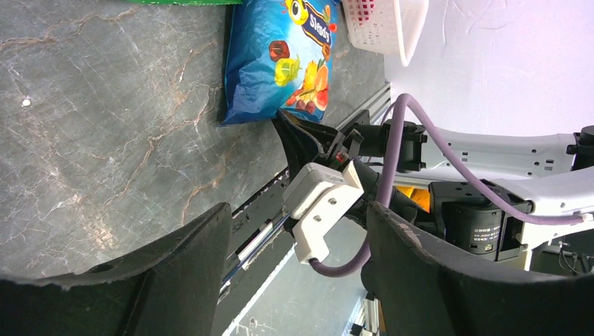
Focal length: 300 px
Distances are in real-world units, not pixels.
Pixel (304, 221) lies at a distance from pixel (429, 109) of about 69.8 cm.
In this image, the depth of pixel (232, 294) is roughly 34.1 cm.
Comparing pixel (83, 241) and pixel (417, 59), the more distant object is pixel (417, 59).
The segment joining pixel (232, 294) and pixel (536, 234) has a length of 31.9 cm.
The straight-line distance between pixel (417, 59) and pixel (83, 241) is 78.3 cm.
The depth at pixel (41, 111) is 18.0 cm.
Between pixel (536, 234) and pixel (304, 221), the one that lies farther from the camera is pixel (536, 234).
